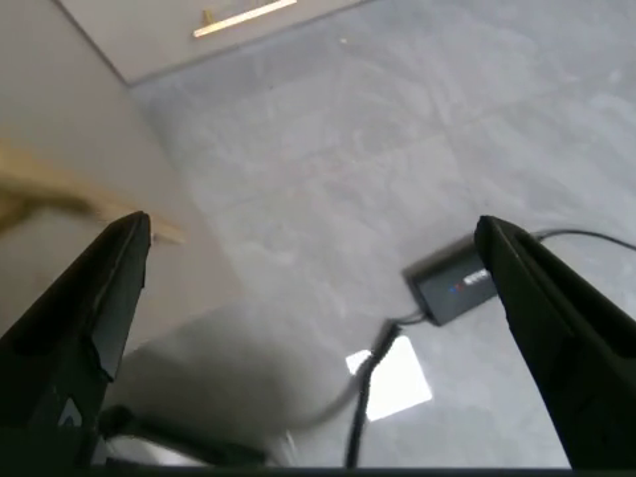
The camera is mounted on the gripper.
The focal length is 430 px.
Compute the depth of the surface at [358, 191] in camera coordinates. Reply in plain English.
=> Maybe 812 millimeters.
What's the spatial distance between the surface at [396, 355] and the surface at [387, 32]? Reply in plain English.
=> About 614 millimeters.
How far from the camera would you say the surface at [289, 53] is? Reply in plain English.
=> It's roughly 819 millimeters from the lens.
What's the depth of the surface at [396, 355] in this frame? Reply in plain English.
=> The camera is 805 millimeters from the surface at [396, 355].
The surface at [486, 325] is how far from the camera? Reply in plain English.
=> 818 millimeters or so.
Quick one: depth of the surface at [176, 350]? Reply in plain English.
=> 762 millimeters, roughly.
